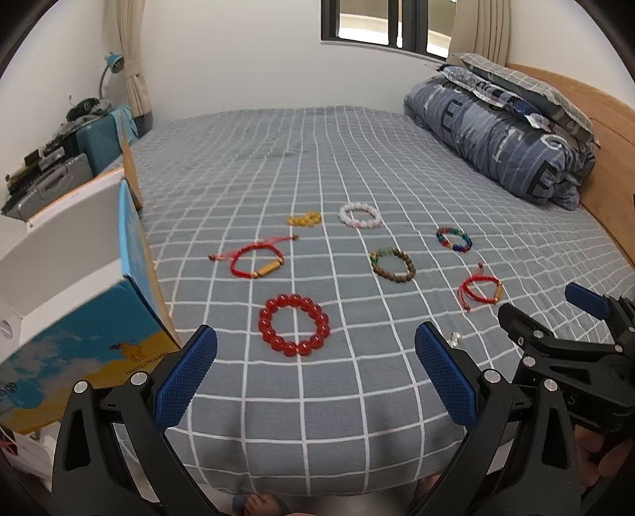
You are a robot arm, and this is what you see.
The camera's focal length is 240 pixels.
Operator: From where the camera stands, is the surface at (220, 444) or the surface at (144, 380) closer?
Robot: The closer one is the surface at (144, 380).
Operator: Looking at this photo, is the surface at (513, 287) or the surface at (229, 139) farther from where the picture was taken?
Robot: That's the surface at (229, 139).
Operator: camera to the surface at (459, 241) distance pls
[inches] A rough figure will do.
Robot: The camera is 14 inches from the surface at (459, 241).
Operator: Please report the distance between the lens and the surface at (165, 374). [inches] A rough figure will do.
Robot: Somewhere near 3 inches.
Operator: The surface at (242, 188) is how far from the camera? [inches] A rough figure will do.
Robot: Maybe 19 inches.
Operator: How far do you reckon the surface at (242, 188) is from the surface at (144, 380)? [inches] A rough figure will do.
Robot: Looks like 19 inches.
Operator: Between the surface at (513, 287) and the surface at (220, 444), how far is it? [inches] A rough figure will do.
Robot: About 16 inches, straight-line.
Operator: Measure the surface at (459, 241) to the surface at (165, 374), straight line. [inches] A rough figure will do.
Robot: Roughly 16 inches.
